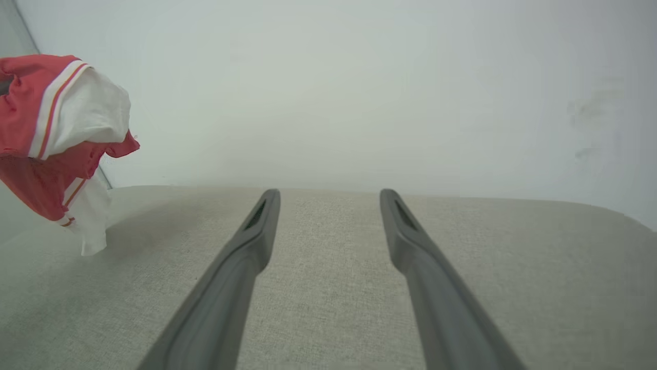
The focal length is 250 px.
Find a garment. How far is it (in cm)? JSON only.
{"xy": [64, 107], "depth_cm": 26.1}
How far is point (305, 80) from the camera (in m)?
0.57
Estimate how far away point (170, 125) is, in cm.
71.0
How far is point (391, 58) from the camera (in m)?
0.51
